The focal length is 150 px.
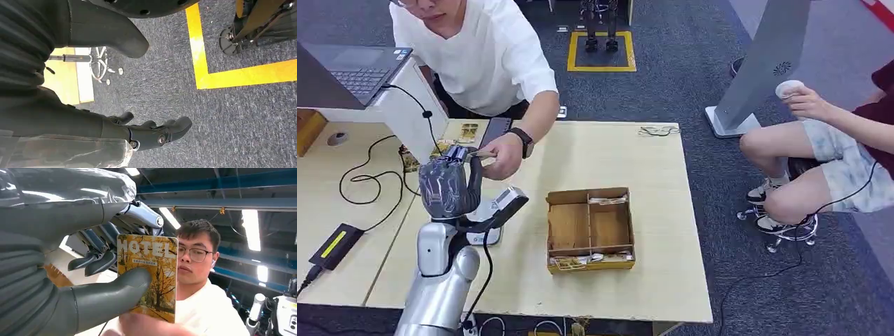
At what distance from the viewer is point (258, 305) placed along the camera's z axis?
156.9cm
